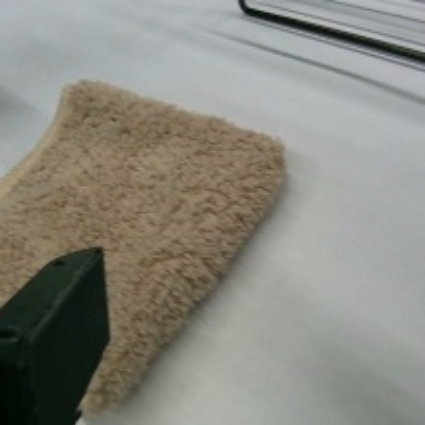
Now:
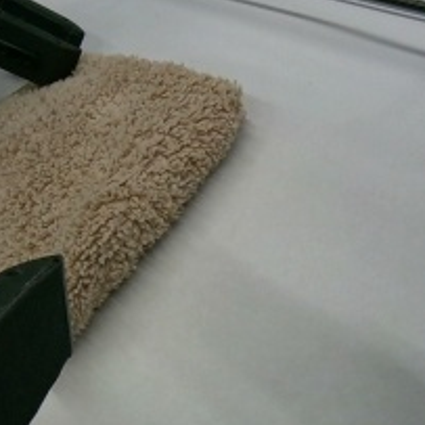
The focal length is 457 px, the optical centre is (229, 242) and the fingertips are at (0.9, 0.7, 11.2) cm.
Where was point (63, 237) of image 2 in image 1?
[120, 294]
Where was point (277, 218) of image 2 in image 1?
[322, 276]
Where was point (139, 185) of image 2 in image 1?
[190, 242]
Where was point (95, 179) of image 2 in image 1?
[144, 233]
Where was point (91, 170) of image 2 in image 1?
[139, 224]
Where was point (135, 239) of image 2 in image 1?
[187, 296]
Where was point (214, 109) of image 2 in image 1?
[258, 165]
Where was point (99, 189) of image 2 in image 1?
[151, 245]
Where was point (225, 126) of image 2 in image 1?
[270, 183]
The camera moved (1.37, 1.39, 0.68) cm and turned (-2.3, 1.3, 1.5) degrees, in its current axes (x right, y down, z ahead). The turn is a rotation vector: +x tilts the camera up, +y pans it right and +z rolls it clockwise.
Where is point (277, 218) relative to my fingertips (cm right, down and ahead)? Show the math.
In image 1: (322, 276)
Lens distortion: small
Without the rotation = (322, 276) rotated by (2.3, -1.3, -1.5) degrees = (312, 255)
Disparity in y = 255 - 218 = 37 px
Pixels from centre = 255 - 242 = 13 px
Depth = (focal length * move down - pixels from centre * move ahead) / disparity = (457 * 1.39 - 13 * 0.68) / 37 = (635.23 - 8.84) / 37 = 626.39 / 37 = 16.9 cm
Right of the camera = (x - centre x) * depth / focal length = (277 - 229) * 16.9 / 457 = 1.8 cm
Down from the camera = (y - centre y) * depth / focal length = (218 - 242) * 16.9 / 457 = -0.9 cm
Offset = (right, down, depth) - fingertips = (1.8, -0.9, 16.9) - (0.9, 0.7, 11.2) = (0.9, -1.6, 5.7) cm
Would closing now pinch that exact spot? no
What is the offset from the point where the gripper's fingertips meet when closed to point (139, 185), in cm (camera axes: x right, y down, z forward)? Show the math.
In image 1: (190, 242)
Lens distortion: small
Without the rotation = (190, 242) rotated by (2.3, -1.3, -1.5) degrees = (179, 225)
Disparity in x = 179 - 139 = 40 px
Pixels from centre = 179 - 229 = -50 px
Depth = (focal length * move right - pixels from centre * move ahead) / disparity = (457 * 1.37 - (-50) * 0.68) / 40 = (626.09 - (-34)) / 40 = 660.09 / 40 = 16.5 cm
Right of the camera = (x - centre x) * depth / focal length = (139 - 229) * 16.5 / 457 = -3.2 cm
Down from the camera = (y - centre y) * depth / focal length = (185 - 242) * 16.5 / 457 = -2.1 cm
Offset = (right, down, depth) - fingertips = (-3.2, -2.1, 16.5) - (0.9, 0.7, 11.2) = (-4.1, -2.8, 5.3) cm
Would closing now pinch that exact spot? no
